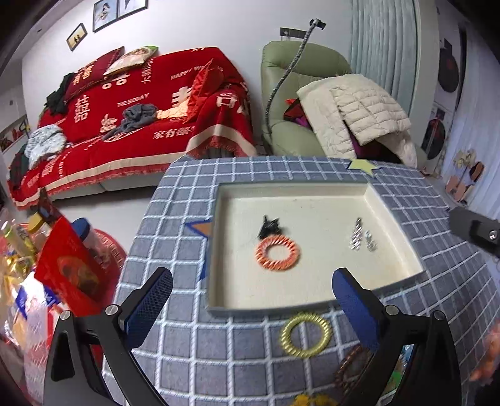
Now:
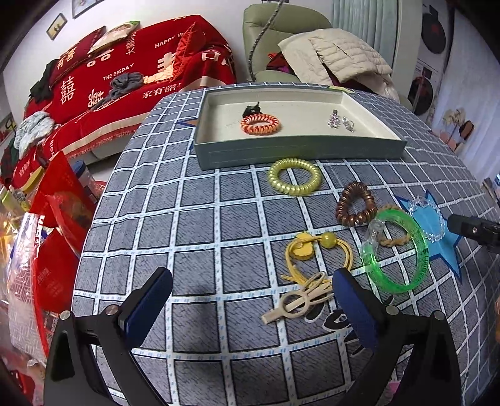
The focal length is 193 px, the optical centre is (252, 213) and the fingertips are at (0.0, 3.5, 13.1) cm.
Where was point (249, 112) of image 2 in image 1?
[266, 231]
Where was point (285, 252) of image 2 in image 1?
out of view
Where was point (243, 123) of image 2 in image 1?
[259, 251]
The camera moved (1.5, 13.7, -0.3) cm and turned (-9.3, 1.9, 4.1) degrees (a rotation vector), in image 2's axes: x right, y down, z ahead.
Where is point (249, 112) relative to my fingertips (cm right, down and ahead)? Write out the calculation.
Match in image 1: (266, 231)
Lens distortion: too large to triangulate
Depth by eye ≈ 26.8 cm
Right of the camera ≈ -0.4 cm
Down from the camera ≈ -15.5 cm
From the fingertips = (right, down, depth) - fingertips = (-0.4, -15.5, 26.8) - (0.0, 3.5, 13.1) = (-0.4, -19.0, 13.7) cm
Between the fingers? no
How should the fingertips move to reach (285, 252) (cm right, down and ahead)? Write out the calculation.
Match in image 1: out of view, so can't triangulate
Depth by eye ≈ 14.2 cm
Right of the camera = (x - centre x) · depth / focal length = (285 - 252) · 14.2 / 193 = 2.4 cm
Down from the camera = (y - centre y) · depth / focal length = (252 - 213) · 14.2 / 193 = 2.9 cm
From the fingertips = (right, down, depth) - fingertips = (2.4, 2.9, 14.2) - (0.0, 3.5, 13.1) = (2.4, -0.6, 1.1) cm
Between the fingers? maybe
